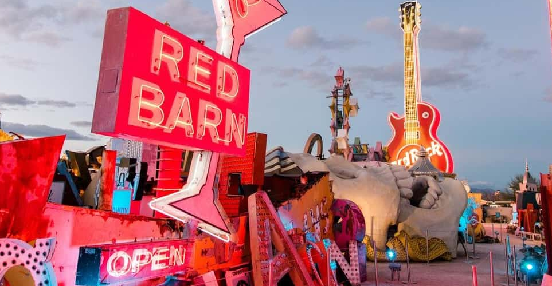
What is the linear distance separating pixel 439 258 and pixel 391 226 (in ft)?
9.50

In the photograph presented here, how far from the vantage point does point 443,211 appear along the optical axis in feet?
69.7

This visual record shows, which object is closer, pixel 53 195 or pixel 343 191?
pixel 53 195

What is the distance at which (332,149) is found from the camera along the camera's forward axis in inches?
1456

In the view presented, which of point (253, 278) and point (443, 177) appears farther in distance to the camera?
point (443, 177)

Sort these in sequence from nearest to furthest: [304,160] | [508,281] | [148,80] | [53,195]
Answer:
[148,80] < [53,195] < [508,281] < [304,160]

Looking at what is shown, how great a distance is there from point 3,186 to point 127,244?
173 cm

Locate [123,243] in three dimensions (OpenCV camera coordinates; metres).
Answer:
(-2.04, 1.36, 5.81)

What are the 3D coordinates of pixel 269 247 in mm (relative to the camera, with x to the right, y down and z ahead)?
(-155, 2441, 9956)

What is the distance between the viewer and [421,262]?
18940 mm

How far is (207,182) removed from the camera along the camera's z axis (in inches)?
274

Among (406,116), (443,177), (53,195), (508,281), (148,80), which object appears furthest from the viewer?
(406,116)

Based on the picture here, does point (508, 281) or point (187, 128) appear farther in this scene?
point (508, 281)

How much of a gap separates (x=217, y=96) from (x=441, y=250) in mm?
15855

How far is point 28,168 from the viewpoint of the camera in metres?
4.98

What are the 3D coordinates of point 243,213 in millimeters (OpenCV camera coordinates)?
(-768, 1705, 10292)

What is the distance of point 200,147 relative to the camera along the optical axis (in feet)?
21.6

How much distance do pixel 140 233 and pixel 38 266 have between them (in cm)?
193

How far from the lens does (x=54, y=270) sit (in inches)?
212

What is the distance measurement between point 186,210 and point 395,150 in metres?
36.9

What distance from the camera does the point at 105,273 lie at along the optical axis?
17.9 ft

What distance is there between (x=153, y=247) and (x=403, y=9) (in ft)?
169

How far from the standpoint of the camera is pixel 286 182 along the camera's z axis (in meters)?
15.1
